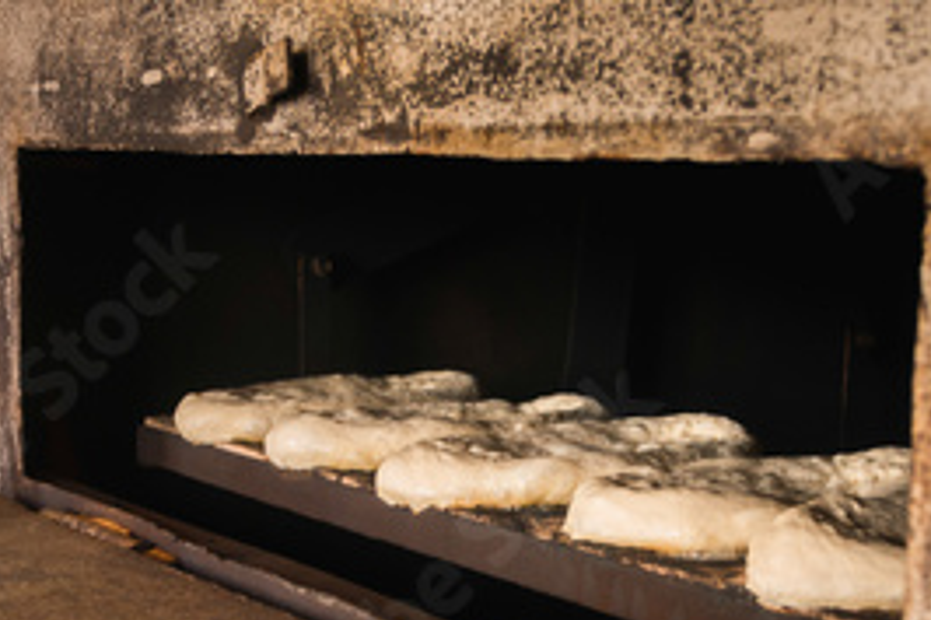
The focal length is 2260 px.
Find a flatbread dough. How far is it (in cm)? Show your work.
Pixel: (547, 460)
Edges: (376, 485), (747, 432)
Size in the image = sqrt((747 - 376)**2 + (485 - 432)**2) = 375 px
Actual size ~ 28.2 cm
Depth = focal length * actual size / size in the image = 2260 * 28.2 / 375 = 170.0 cm
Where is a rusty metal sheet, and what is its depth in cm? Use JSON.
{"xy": [565, 565], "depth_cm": 156.2}
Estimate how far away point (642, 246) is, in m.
2.155
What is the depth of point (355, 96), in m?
1.584
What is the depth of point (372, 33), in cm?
156.3
